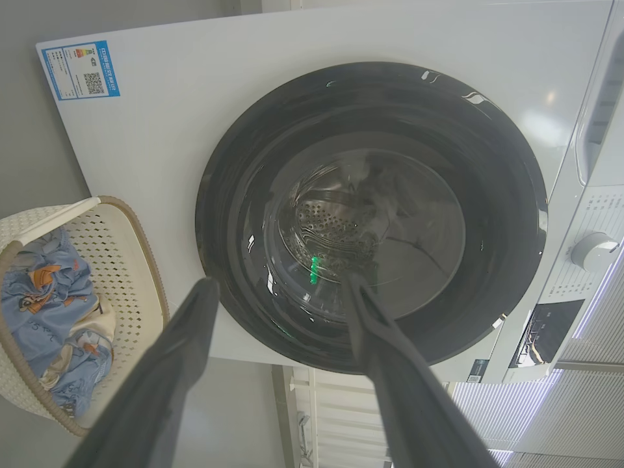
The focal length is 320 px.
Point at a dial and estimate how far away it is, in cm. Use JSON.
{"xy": [591, 249], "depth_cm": 41.9}
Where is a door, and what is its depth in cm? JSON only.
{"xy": [236, 149], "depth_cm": 40.9}
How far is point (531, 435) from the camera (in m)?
2.150
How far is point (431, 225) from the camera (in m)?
0.468
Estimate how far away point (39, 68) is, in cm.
44.8
